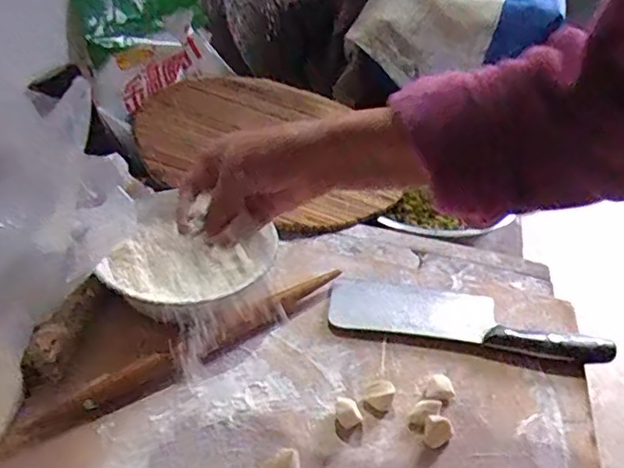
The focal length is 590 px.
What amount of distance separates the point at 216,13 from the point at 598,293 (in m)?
1.471

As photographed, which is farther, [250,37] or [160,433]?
[250,37]

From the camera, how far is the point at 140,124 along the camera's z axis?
2.744ft

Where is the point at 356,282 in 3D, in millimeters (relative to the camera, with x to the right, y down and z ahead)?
(49, 54, 647)

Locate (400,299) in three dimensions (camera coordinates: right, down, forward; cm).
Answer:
(9.4, 7.0, 62.6)

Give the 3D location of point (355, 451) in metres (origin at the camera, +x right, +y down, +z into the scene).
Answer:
(0.036, 0.180, 0.486)

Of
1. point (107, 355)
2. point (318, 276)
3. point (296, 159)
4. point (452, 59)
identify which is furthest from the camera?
point (452, 59)

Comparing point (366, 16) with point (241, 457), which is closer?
point (241, 457)

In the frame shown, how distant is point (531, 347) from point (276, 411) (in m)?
0.258

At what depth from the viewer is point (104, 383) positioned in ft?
1.681

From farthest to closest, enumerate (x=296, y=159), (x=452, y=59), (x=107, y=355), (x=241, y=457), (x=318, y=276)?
1. (x=452, y=59)
2. (x=318, y=276)
3. (x=107, y=355)
4. (x=241, y=457)
5. (x=296, y=159)

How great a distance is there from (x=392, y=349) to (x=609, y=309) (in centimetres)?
154.9

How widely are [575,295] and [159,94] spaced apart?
1533mm

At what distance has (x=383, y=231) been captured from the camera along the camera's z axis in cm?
77.8

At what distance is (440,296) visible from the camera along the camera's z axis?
63.4 cm

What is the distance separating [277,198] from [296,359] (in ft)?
0.609

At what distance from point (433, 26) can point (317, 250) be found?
1.956ft

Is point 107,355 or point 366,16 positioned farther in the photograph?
point 366,16

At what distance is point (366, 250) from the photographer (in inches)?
28.95

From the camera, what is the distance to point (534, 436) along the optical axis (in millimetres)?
507

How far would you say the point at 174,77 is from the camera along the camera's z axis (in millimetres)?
955

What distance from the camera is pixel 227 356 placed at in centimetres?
55.3

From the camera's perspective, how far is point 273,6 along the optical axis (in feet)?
4.362
